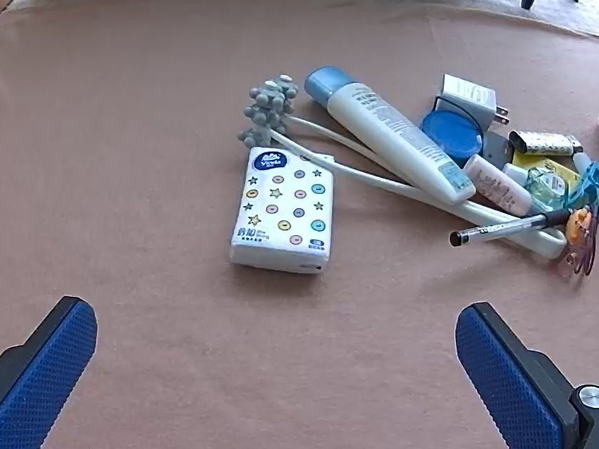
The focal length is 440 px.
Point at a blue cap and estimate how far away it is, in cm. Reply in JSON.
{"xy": [329, 86], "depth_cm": 31.1}
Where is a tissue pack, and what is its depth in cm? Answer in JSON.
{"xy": [284, 211], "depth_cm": 24.6}
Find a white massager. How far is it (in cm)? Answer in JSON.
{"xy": [275, 108], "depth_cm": 28.1}
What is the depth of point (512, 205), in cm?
26.8
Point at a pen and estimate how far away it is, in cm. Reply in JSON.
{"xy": [508, 230], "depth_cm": 24.3}
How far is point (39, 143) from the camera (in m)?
0.31
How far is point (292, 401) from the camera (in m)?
0.21
